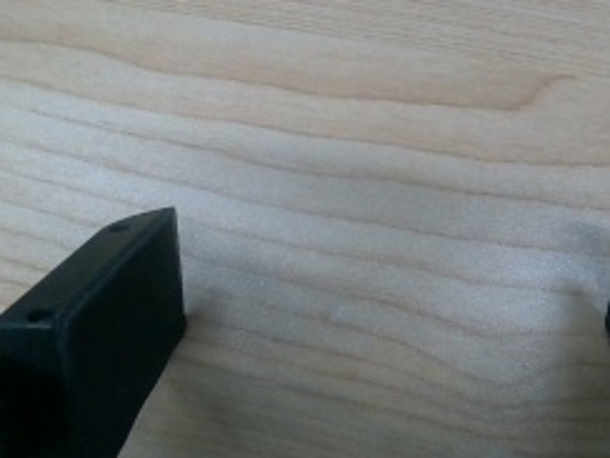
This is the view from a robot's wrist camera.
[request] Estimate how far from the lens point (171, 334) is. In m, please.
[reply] Maybe 0.095 m.
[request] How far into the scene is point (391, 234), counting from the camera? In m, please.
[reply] Around 0.127 m.
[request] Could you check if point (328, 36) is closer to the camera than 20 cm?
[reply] Yes
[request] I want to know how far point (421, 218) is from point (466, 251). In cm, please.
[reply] approx 1.3 cm
